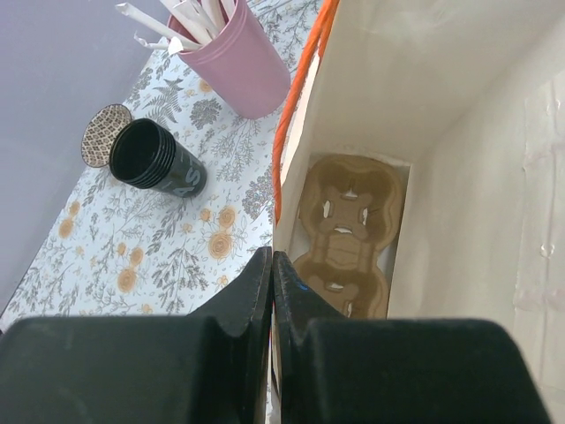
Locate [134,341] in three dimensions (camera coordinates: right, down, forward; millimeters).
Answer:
(-13, 12, 32)

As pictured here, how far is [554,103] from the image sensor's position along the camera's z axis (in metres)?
0.178

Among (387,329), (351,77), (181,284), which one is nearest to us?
(387,329)

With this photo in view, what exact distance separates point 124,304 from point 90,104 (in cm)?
38.9

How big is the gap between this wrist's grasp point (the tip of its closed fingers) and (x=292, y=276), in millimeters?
42

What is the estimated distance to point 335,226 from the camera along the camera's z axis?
0.354 metres

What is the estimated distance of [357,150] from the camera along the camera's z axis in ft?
1.161

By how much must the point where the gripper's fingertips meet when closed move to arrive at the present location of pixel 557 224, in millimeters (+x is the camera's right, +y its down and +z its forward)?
(136, -13, 14)

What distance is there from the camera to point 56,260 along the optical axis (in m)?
0.645

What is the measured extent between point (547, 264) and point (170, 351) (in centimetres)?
19.6

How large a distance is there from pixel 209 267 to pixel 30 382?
0.479m

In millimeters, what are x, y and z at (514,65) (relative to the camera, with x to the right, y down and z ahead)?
(145, -91, 208)

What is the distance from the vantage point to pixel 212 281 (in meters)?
0.491

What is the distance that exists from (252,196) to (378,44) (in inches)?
11.60

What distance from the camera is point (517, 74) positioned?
0.677ft

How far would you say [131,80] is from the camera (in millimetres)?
690

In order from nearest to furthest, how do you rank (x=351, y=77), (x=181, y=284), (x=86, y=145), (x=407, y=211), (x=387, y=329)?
(x=387, y=329) → (x=351, y=77) → (x=407, y=211) → (x=181, y=284) → (x=86, y=145)

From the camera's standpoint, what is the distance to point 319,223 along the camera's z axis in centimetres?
35.6

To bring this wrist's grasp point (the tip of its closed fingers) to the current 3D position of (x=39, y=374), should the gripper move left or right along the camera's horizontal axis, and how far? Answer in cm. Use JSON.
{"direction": "left", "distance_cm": 1.9}

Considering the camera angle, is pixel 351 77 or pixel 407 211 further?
pixel 407 211

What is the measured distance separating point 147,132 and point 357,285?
339 millimetres

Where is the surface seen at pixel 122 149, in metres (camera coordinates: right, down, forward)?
(-0.210, -0.090, 0.473)

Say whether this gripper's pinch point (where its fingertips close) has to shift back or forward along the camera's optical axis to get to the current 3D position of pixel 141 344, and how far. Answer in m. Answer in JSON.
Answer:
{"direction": "back", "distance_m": 0.118}

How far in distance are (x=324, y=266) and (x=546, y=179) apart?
0.201 m

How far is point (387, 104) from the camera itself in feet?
0.946

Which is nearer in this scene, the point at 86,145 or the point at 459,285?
the point at 459,285

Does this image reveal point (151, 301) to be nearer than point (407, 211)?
No
